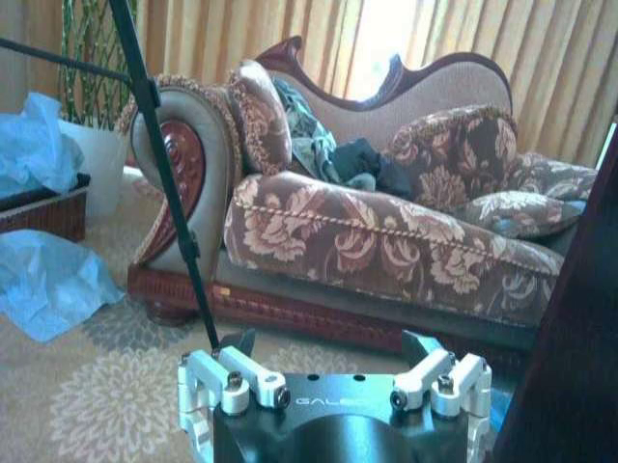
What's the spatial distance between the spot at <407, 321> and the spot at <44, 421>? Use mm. It comes to 1066mm.
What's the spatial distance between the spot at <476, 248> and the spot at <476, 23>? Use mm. It comes to 1998mm.
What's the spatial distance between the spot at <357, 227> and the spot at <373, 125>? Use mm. It comes to 998mm.
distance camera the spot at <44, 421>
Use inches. It's roughly 28.8in from the lens.
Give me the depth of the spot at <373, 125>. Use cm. 185.6cm from the camera.
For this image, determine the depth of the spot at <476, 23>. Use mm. That's 2433mm.
